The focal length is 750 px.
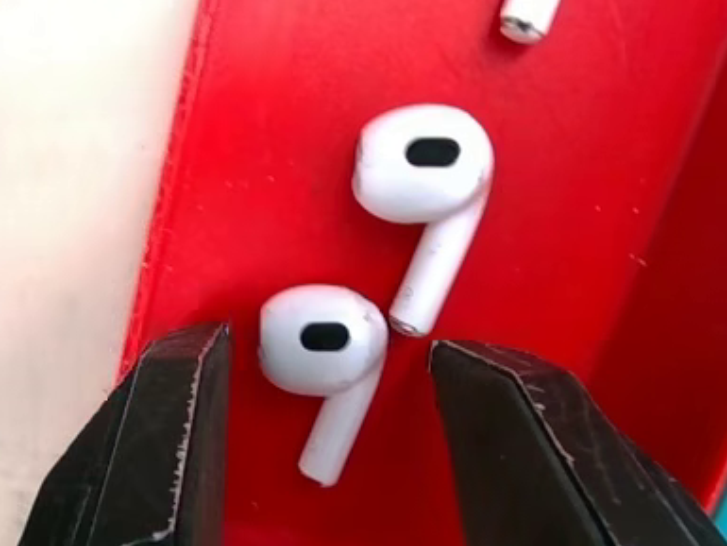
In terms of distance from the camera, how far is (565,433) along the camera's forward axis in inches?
3.04

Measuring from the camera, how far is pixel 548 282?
0.110 metres

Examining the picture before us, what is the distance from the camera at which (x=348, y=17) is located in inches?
3.85

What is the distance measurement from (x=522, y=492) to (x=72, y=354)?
65mm

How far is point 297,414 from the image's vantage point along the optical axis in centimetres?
10.8

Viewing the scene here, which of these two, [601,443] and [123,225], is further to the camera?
[123,225]

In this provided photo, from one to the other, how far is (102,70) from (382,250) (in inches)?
1.77

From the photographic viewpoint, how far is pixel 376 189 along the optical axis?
9.4cm

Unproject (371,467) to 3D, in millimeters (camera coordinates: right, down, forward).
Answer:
(1, 29, 111)

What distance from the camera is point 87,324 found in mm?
103

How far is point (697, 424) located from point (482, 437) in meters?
0.025

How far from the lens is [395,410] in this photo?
110mm

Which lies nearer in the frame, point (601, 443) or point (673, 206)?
point (601, 443)

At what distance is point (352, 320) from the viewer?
3.75 inches

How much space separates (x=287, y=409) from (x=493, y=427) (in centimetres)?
3.3

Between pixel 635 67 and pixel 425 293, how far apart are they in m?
0.042

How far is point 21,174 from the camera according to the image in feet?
0.321

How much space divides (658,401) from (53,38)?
0.304 ft

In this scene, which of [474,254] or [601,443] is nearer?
[601,443]

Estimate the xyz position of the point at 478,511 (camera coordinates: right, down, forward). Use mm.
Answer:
(14, 29, 92)

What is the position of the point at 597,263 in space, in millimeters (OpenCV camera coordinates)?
(33, -1, 111)
